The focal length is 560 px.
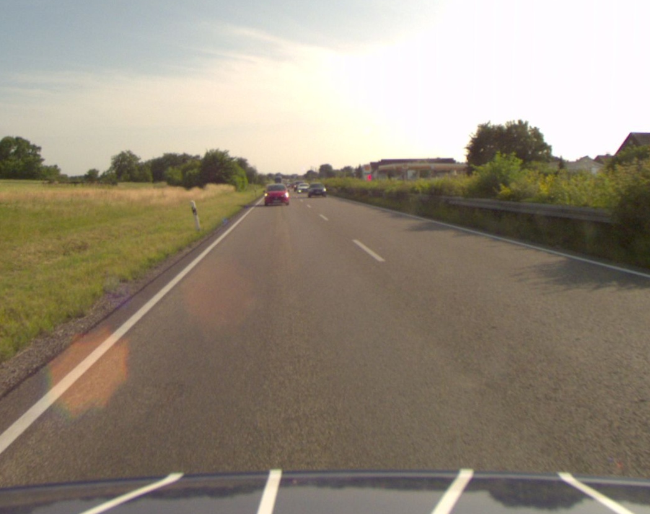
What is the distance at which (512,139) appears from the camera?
6397cm

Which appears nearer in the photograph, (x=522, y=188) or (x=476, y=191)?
(x=522, y=188)

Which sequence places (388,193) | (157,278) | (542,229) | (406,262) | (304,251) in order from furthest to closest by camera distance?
(388,193) > (542,229) > (304,251) > (406,262) > (157,278)

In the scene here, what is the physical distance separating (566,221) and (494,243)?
5.53 feet

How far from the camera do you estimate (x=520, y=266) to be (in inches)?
431

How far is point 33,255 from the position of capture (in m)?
13.2

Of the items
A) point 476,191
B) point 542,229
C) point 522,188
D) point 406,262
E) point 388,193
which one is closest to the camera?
point 406,262

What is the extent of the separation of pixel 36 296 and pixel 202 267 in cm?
364

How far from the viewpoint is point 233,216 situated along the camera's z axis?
2779 cm

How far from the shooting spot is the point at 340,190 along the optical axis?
190 feet

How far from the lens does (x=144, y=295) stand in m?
8.91

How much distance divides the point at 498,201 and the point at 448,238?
10.3ft

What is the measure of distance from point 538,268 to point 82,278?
318 inches

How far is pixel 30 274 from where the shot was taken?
11.4 m

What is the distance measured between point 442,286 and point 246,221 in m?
15.7

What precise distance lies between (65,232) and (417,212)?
1424 cm

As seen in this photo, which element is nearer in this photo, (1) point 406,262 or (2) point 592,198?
(1) point 406,262

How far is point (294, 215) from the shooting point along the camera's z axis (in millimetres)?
26967

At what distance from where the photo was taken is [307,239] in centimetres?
1624

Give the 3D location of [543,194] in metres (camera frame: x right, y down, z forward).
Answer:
(6.01, -1.81, 16.25)

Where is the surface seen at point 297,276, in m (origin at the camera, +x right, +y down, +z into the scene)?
(-0.53, 0.32, 10.07)

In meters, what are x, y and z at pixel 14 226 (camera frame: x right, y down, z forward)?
(-9.56, -0.93, 16.51)

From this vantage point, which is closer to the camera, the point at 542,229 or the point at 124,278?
the point at 124,278
